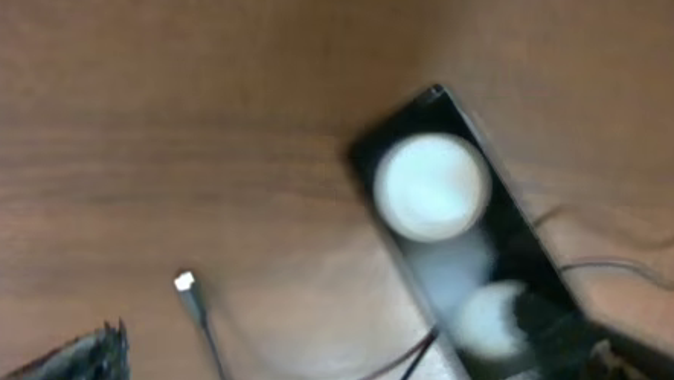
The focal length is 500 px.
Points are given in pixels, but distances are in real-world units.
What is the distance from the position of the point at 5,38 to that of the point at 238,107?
106mm

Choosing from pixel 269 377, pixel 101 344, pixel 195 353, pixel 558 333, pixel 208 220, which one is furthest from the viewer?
pixel 269 377

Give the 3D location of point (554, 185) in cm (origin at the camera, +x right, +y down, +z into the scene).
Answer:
(15.9, -0.3, 35.2)

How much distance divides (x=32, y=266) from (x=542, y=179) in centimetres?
31.7

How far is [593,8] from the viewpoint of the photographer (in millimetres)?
319

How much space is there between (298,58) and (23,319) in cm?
19.7

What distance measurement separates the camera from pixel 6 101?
0.767 feet

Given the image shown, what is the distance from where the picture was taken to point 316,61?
27.2cm

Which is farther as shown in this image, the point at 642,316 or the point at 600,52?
the point at 642,316

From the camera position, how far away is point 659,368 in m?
0.076

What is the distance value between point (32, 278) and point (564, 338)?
0.264m

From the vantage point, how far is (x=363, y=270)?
32.1 centimetres

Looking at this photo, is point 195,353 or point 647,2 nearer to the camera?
point 195,353

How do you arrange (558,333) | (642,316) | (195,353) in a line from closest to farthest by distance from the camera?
1. (558,333)
2. (195,353)
3. (642,316)

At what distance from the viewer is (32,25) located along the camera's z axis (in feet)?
0.749

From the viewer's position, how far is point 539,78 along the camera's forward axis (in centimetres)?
32.1

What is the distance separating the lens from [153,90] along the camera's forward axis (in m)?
0.251

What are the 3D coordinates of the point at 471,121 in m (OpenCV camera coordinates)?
(0.087, -0.044, 0.314)

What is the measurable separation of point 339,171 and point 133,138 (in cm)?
11.2

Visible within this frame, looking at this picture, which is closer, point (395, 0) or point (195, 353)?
point (395, 0)

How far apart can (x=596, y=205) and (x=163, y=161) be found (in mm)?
312

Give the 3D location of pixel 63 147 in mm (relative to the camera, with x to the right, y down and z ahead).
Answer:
(-132, -21, 246)

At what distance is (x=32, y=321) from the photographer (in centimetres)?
26.5
